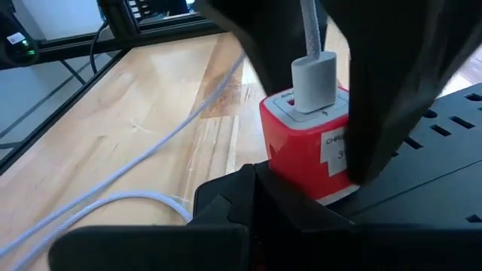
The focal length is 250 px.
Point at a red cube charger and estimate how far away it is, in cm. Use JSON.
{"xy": [303, 135], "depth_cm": 8.1}
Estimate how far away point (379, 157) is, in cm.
8.5
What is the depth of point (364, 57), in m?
0.07
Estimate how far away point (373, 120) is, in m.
0.08
